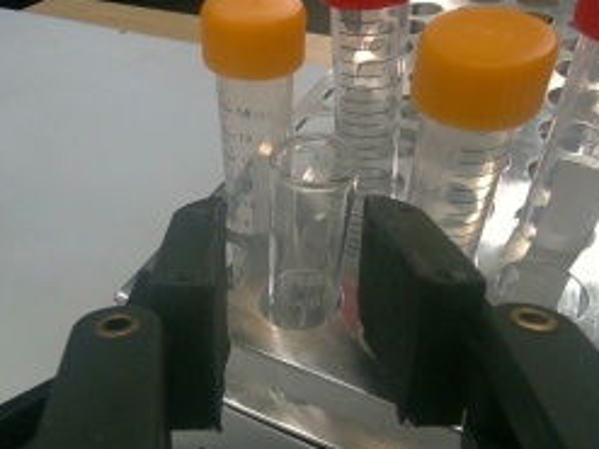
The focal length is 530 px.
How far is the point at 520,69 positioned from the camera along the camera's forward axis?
0.263ft

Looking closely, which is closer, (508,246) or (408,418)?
(408,418)

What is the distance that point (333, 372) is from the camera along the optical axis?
0.339ft

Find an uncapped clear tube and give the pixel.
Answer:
(311, 217)

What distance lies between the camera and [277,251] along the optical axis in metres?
0.095

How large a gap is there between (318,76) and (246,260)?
0.281m

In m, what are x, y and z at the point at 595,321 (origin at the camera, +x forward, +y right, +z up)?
(0.101, 0.054, -0.018)

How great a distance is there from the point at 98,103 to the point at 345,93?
0.271m

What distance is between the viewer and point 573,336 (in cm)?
7.0

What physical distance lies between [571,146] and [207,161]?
0.695ft

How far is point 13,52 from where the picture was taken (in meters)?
0.419

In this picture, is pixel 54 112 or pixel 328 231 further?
pixel 54 112

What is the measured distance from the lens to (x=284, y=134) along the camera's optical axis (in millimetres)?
114

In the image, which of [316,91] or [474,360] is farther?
[316,91]

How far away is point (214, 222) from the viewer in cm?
9.6

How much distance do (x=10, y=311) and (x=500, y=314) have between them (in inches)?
7.91

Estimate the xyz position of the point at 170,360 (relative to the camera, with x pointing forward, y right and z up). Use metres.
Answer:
(0.076, -0.019, -0.020)

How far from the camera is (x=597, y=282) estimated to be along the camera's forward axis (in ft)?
0.401
